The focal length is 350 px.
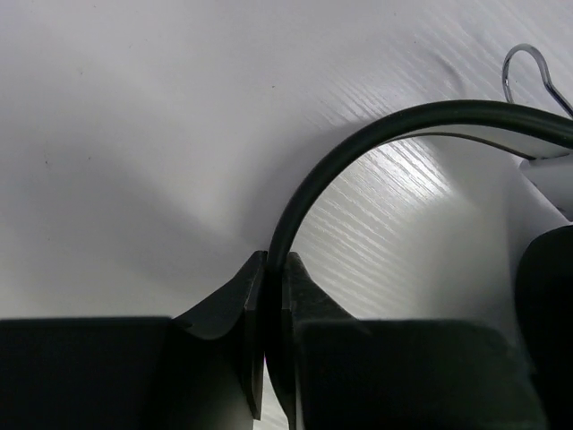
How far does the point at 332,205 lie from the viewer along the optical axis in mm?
149

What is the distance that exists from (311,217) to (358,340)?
0.12m

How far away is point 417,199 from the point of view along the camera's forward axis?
0.501ft

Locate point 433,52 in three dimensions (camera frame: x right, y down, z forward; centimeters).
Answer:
(5.9, -6.8, 14.1)

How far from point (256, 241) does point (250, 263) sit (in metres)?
0.02

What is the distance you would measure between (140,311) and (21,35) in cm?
11.3

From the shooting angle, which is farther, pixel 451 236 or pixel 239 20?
pixel 451 236

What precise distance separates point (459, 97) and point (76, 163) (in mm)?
158

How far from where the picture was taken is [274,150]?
142mm

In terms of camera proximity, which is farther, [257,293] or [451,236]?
[451,236]

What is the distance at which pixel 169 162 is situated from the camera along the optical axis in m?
0.14

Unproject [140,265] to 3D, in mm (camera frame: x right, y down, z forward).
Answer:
(-62, 19, 145)

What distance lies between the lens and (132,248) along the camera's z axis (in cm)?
14.4

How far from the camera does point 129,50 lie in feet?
0.43

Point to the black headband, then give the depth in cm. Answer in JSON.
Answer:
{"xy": [309, 193], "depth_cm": 11.6}

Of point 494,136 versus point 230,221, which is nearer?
point 494,136

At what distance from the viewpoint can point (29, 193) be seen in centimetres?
13.6

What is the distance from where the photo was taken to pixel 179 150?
139mm
